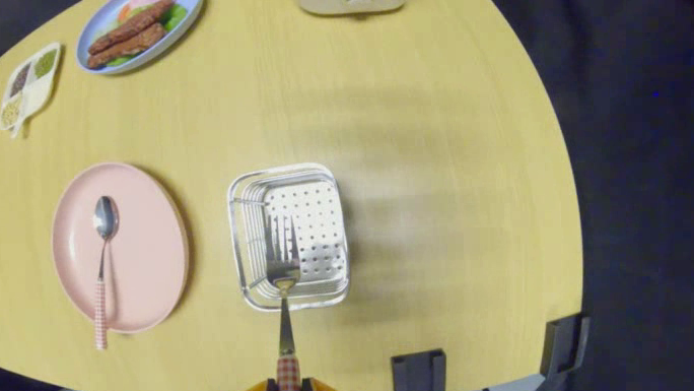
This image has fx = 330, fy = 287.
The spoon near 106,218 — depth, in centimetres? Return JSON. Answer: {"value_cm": 29.4}
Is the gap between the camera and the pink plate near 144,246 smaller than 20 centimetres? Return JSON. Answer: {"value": false}
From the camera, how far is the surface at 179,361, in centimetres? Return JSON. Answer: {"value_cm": 28.8}
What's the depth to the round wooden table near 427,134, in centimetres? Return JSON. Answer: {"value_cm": 31.5}
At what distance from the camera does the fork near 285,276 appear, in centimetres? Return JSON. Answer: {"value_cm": 27.8}
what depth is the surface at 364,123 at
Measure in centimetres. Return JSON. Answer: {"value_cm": 31.8}
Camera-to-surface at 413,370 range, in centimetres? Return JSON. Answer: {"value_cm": 28.1}
